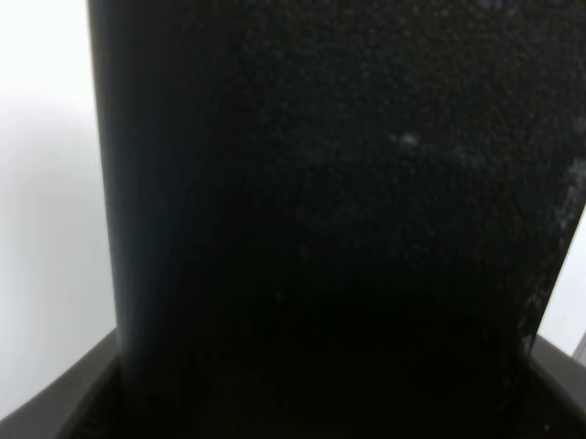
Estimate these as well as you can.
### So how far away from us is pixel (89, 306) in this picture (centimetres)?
roughly 28.2 cm

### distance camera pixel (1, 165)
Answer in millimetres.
roughly 276 mm

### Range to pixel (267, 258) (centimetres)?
roughly 8.2 cm

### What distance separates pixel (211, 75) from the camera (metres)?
roughly 0.071 m

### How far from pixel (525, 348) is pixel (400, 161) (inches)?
roughly 1.5 in

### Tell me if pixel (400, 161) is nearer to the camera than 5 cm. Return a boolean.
false

